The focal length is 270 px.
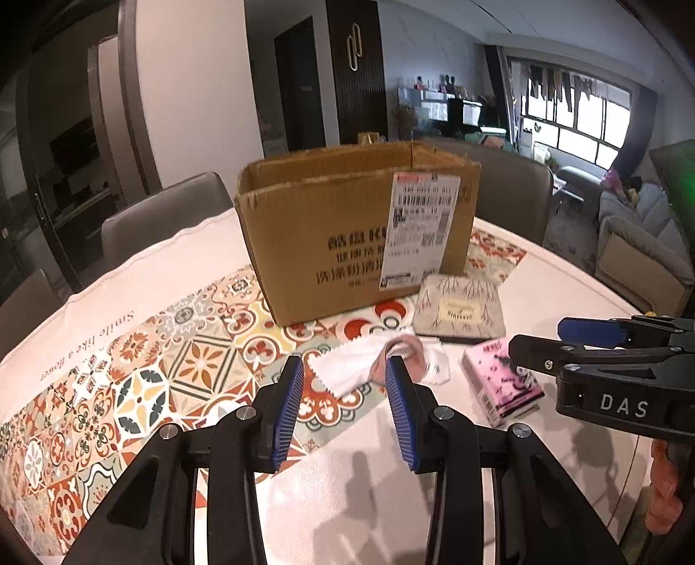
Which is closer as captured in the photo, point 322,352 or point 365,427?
point 365,427

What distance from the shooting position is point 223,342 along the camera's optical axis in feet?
0.889

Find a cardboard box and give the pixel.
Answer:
[356,226]

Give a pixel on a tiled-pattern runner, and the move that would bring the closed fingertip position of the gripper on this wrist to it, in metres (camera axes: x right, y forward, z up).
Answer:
(143, 370), offset (-0.236, 0.111, -0.053)

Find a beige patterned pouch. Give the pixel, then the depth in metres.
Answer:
(458, 308), 0.259 metres

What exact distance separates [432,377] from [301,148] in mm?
3414

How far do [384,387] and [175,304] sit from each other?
1.008 ft

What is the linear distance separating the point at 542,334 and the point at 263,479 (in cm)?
30.9

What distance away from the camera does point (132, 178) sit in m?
0.974

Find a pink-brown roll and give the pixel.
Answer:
[382, 360]

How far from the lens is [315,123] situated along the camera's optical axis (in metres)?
2.516

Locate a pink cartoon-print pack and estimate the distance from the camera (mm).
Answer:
(499, 383), 177 mm

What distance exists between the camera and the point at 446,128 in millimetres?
2990

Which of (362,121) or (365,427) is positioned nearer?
(365,427)

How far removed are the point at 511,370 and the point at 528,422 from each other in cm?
5.3

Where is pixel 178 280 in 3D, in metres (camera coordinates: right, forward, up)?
(-0.272, 0.377, 0.025)

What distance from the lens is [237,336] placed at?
0.276 meters

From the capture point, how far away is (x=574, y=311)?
25.5cm

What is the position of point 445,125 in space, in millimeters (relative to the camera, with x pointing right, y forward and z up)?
(1388, 2938, 2338)

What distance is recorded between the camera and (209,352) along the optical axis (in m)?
0.260

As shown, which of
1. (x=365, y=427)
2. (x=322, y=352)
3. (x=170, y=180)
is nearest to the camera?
(x=365, y=427)

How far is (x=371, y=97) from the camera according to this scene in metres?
2.202
